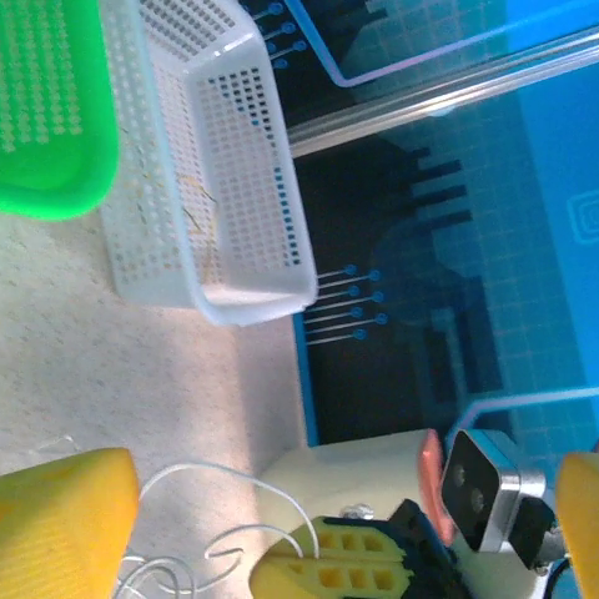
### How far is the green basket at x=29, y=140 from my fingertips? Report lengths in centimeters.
32.7 centimeters.

